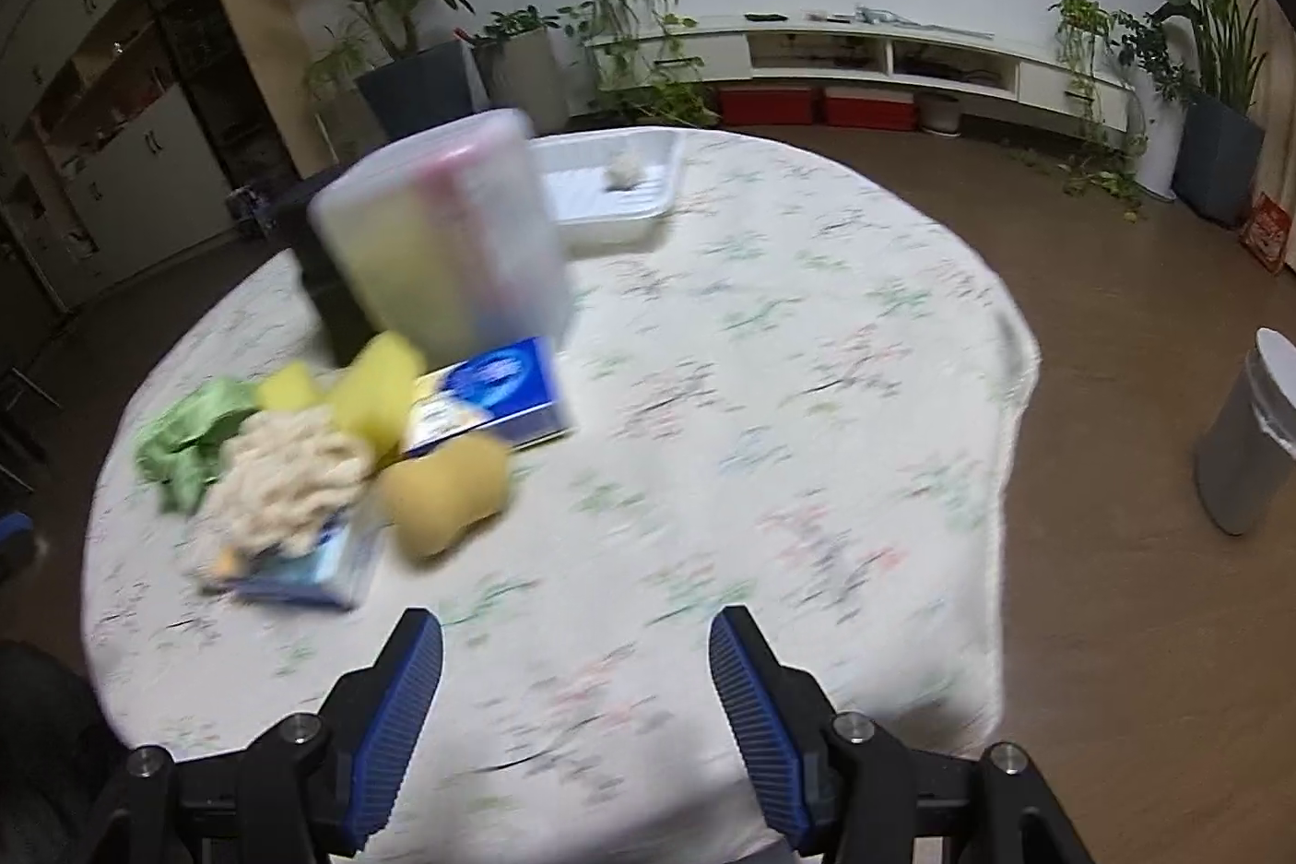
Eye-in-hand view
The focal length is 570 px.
**In this image, is the tan peanut-shaped sponge narrower than 0.6 inches? (yes/no)**
no

**How far does the tan peanut-shaped sponge extend at its longest in inches? Tell me briefly.**
Looks like 2.0 inches.

**Can you see whether the white tray or the tan peanut-shaped sponge is farther from the camera? Answer in a sentence.**
The white tray, it's more distant.

